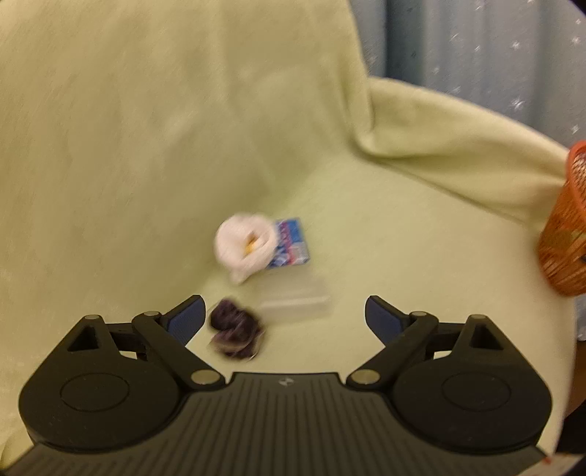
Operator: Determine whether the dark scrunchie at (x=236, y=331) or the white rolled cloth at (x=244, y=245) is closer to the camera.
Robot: The dark scrunchie
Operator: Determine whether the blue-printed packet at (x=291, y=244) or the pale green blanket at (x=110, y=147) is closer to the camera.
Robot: The pale green blanket
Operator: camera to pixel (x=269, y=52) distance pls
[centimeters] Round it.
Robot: About 27cm
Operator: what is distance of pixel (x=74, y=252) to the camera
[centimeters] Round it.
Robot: About 17cm
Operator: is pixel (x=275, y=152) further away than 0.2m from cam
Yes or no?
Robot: Yes
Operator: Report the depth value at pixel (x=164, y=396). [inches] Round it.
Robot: About 2in
